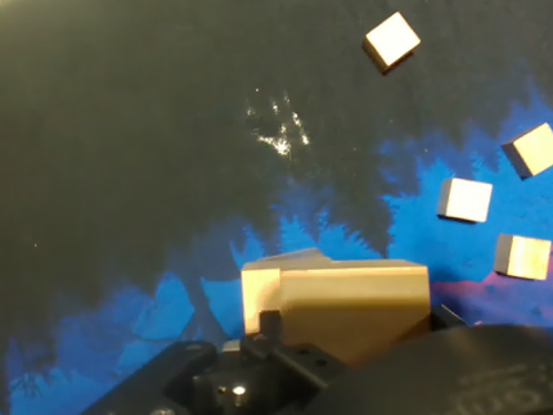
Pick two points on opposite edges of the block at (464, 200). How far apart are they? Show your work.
Real size ≈ 3.0 cm
Edges: (461, 218), (468, 180)
Size in pixels = √((468 − 461)² + (218 − 180)²) = 39 px
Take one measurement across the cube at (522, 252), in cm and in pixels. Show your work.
Real size ≈ 2.9 cm
Edges: (519, 276), (525, 238)
Size in pixels = √((525 − 519)² + (276 − 238)²) = 38 px
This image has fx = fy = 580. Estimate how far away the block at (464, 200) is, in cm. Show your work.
Depth = focal length × real size ÷ size in pixels = 580 × 3.0 ÷ 39 = 44.6 cm
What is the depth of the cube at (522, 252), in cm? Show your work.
Depth = focal length × real size ÷ size in pixels = 580 × 2.9 ÷ 38 = 44.3 cm
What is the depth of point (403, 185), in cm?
47.8
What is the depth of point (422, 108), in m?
0.479
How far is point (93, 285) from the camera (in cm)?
48.7
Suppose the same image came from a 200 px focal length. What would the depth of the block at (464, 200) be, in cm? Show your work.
Depth = focal length × real size ÷ size in pixels = 200 × 3.0 ÷ 39 = 15.4 cm
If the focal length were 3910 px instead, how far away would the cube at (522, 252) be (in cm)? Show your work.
Depth = focal length × real size ÷ size in pixels = 3910 × 2.9 ÷ 38 = 298.4 cm
